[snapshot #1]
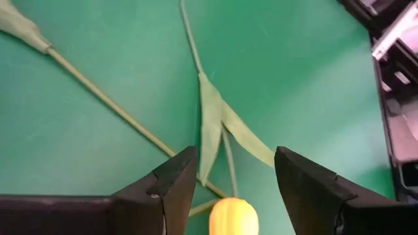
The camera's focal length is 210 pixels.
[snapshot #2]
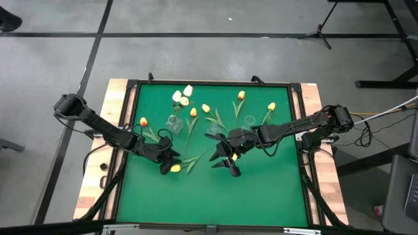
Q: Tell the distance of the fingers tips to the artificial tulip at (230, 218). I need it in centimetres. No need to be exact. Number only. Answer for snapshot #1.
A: 5
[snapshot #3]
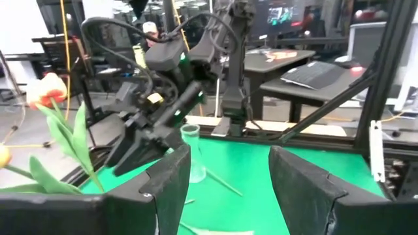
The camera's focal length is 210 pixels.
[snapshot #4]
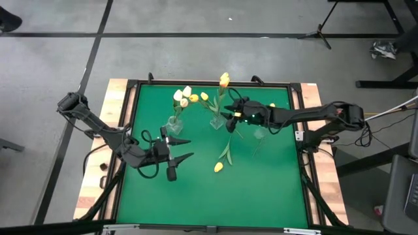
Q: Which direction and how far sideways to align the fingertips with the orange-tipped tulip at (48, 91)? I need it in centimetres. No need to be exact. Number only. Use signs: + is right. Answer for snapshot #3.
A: -23
